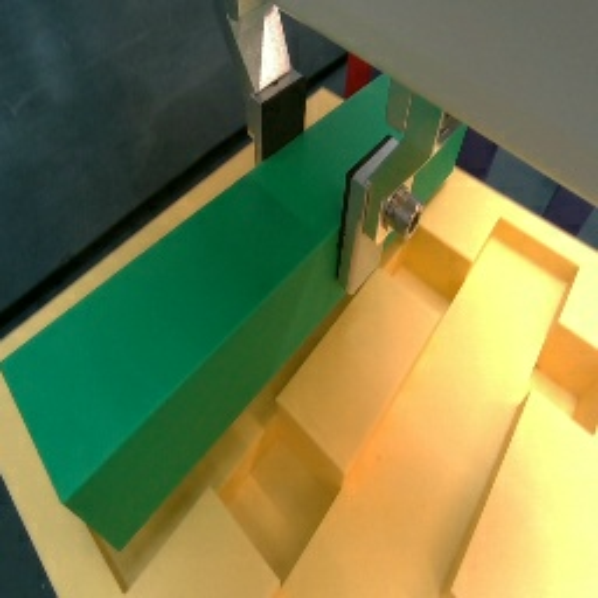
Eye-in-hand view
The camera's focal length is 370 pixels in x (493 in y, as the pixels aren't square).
- distance camera to the spot at (x=120, y=117) (cm): 26
- distance from camera to the spot at (x=209, y=286) (cm): 11
- the spot at (x=477, y=206) distance from lens (cm): 19
